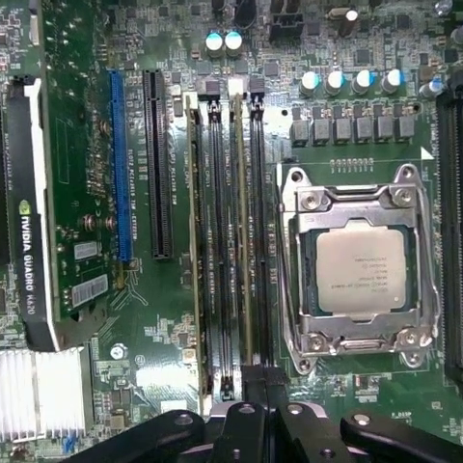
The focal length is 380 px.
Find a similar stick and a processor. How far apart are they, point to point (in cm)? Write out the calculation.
Similar stick: pixel (194, 242), depth ≈ 17.1 cm
Processor: pixel (361, 271), depth ≈ 18.4 cm
Gap in the image plane ≈ 8.0 cm
Depth gap = 18.4 - 17.1 = 1.3 cm
Total distance = sqrt(gap in the image plane^2 + depth gap^2) = sqrt(8.0^2 + 1.3^2) = 8.1 cm
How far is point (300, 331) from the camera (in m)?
0.188
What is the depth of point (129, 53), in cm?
18.7
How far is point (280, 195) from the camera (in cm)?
18.8
